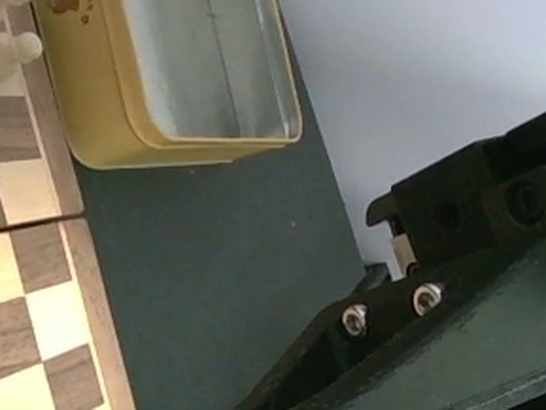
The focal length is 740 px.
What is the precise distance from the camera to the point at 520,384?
10.8cm

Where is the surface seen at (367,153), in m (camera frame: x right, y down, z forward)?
(0.092, -0.049, 0.742)

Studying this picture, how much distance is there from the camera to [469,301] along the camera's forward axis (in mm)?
110

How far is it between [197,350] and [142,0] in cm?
22.9

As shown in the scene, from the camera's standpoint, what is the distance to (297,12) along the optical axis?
2.393 feet

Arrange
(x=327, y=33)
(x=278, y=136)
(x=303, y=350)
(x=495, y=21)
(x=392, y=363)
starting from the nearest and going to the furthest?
(x=392, y=363) → (x=303, y=350) → (x=278, y=136) → (x=495, y=21) → (x=327, y=33)

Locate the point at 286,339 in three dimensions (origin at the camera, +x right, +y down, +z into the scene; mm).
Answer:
(10, 102, 559)

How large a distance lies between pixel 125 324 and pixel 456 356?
31.9 centimetres

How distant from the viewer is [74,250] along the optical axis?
346mm

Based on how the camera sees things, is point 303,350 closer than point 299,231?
Yes

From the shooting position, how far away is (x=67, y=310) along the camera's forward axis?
13.12 inches

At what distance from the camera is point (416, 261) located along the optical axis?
16.5 cm

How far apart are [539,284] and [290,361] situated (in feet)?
0.161

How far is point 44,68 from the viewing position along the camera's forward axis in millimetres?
357

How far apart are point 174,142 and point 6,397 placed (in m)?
0.157

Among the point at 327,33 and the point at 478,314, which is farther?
the point at 327,33

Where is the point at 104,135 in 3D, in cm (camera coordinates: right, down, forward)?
(-8.7, -3.6, 38.5)

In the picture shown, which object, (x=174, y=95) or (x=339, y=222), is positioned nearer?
(x=174, y=95)

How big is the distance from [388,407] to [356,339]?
0.041 m

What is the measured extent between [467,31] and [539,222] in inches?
23.03

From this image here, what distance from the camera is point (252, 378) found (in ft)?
1.653

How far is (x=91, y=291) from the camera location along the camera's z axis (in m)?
0.350

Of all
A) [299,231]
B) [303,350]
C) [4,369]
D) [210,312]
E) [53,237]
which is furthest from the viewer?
[299,231]
